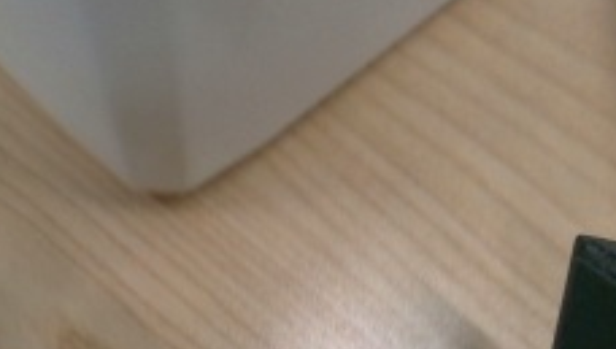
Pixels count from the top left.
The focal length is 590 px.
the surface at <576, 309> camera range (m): 0.08
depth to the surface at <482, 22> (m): 0.16
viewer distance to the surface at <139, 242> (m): 0.12
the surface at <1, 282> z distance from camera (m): 0.11
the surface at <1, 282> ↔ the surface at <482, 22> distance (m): 0.13
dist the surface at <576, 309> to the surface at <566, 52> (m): 0.09
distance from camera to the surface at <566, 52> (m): 0.16
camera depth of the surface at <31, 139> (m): 0.13
